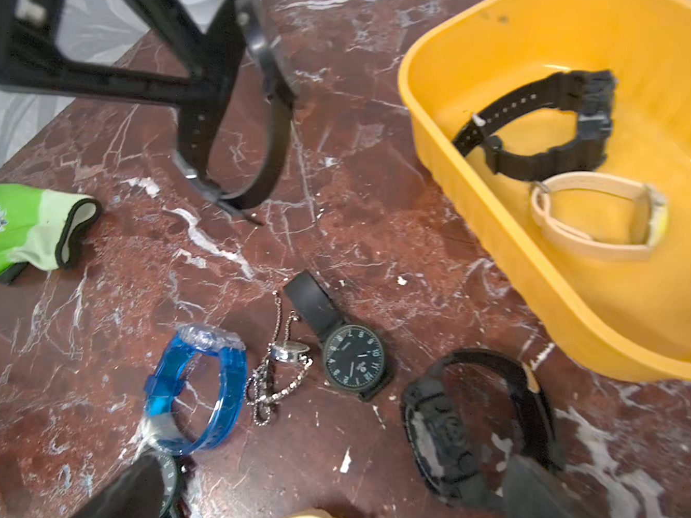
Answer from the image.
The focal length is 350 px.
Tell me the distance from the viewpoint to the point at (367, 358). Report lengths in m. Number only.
0.218
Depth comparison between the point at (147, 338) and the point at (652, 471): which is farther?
point at (147, 338)
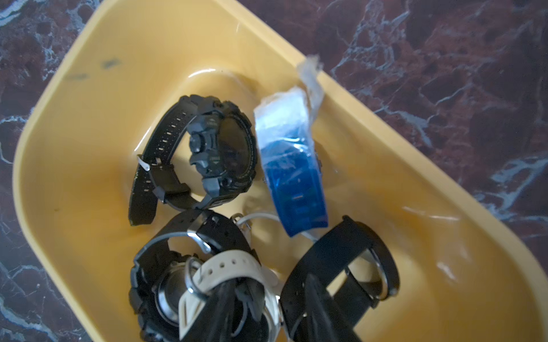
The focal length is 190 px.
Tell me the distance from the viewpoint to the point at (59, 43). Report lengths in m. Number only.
0.191
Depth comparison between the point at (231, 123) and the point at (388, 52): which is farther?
point at (388, 52)
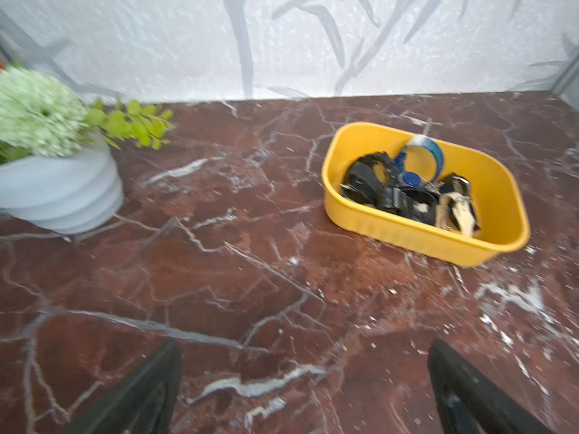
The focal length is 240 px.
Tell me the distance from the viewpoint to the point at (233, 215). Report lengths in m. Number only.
0.343
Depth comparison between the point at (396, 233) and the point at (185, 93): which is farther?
point at (185, 93)
